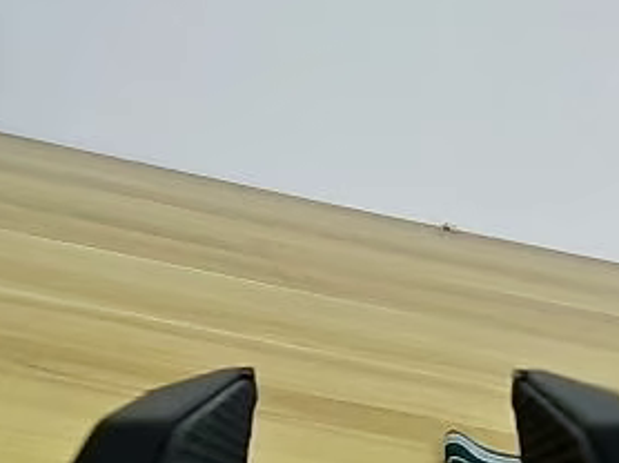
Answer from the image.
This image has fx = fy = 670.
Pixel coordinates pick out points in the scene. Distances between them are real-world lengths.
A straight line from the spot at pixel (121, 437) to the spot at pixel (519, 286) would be 658 mm long.
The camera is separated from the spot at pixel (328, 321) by 509 mm.
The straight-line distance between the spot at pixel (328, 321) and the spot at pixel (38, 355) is 207 mm.
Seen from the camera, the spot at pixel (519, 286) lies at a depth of 683 mm.
